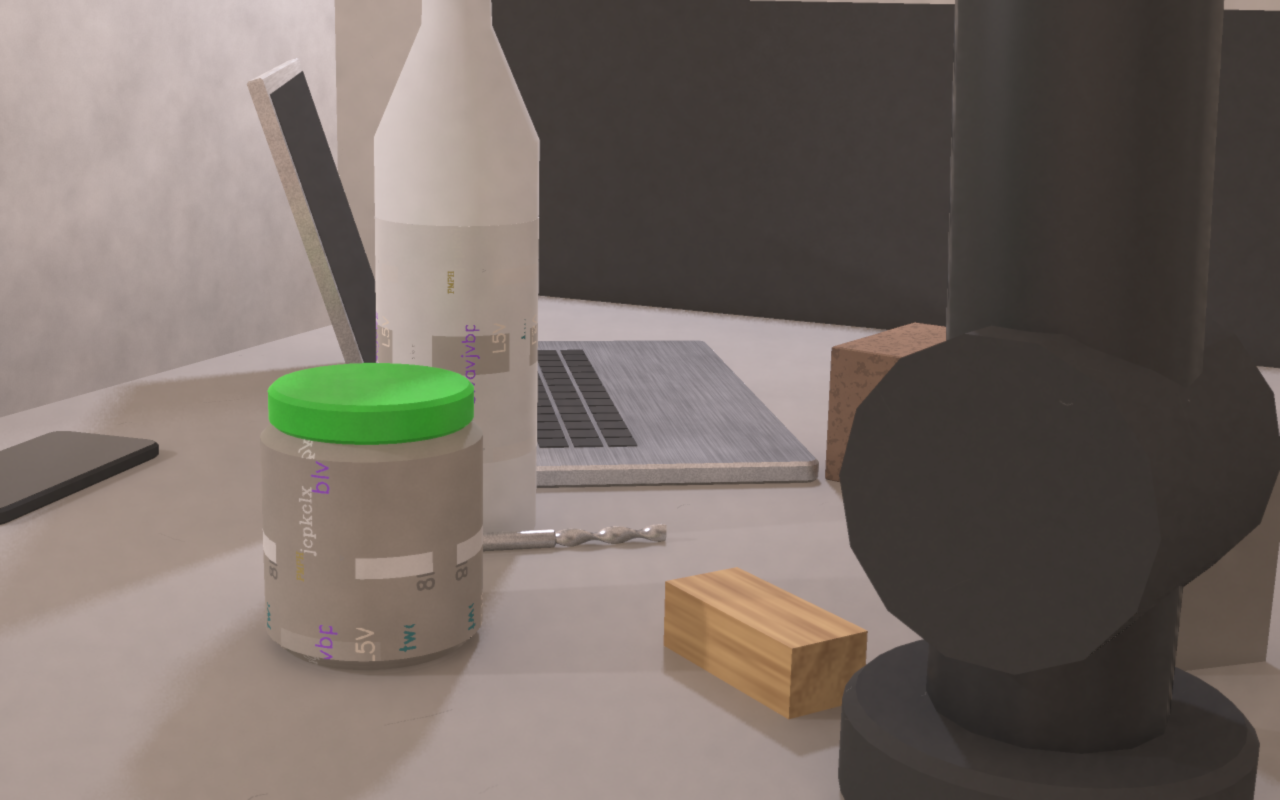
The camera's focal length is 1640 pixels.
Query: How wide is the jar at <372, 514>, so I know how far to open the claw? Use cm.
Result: about 8.3 cm
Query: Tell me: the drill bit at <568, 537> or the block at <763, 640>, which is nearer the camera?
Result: the block
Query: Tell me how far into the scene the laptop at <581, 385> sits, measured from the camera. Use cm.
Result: about 104.6 cm
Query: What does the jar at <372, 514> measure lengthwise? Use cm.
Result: about 12.2 cm
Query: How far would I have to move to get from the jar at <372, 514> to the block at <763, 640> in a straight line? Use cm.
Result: about 15.0 cm
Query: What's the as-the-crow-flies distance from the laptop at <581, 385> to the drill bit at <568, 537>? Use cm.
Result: about 28.8 cm
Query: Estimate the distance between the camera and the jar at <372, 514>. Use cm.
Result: about 60.1 cm
